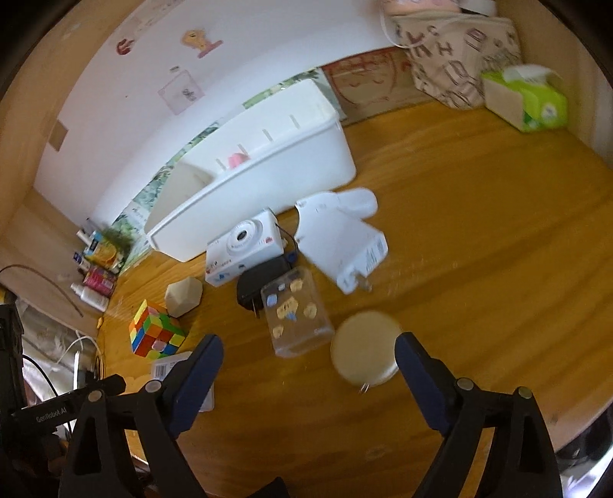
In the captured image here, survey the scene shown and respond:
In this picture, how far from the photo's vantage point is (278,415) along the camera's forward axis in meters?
0.169

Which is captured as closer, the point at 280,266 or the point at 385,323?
the point at 385,323

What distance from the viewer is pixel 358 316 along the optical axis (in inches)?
6.54

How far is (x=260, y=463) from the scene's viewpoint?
150 millimetres

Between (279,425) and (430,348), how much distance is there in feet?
0.436

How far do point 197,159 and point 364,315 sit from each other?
45.6cm

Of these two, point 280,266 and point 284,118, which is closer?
point 280,266

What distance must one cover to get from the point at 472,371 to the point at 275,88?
0.474m

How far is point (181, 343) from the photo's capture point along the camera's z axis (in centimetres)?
26.0

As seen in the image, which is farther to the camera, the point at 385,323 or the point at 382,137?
the point at 382,137

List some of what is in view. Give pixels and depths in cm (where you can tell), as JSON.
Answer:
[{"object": "round beige compact", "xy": [366, 349], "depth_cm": 15.1}, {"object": "clear sticker case", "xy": [295, 310]}]

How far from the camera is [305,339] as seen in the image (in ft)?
0.542

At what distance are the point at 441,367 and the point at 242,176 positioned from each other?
9.14 inches

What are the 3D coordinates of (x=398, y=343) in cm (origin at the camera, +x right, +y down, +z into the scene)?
(4.2, 3.5, 10.5)

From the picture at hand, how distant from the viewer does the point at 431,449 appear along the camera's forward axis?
10.9 centimetres

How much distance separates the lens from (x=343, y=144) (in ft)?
0.701

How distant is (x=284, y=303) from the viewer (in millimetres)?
184

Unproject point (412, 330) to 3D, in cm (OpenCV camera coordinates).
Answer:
(7.4, 4.3, 15.8)
